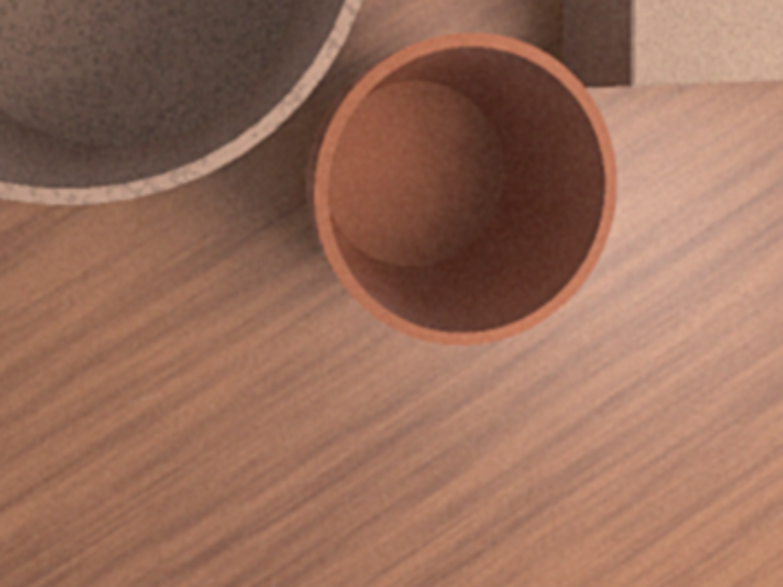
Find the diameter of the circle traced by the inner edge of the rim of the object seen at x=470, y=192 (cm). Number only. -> 7.1
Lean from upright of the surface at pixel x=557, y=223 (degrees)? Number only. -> 5
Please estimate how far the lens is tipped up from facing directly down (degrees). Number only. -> 17
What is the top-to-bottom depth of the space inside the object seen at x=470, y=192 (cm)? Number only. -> 5.8
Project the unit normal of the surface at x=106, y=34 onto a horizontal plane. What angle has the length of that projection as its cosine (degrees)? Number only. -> 90
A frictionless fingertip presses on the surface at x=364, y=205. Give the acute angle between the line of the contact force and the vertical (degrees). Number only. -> 0
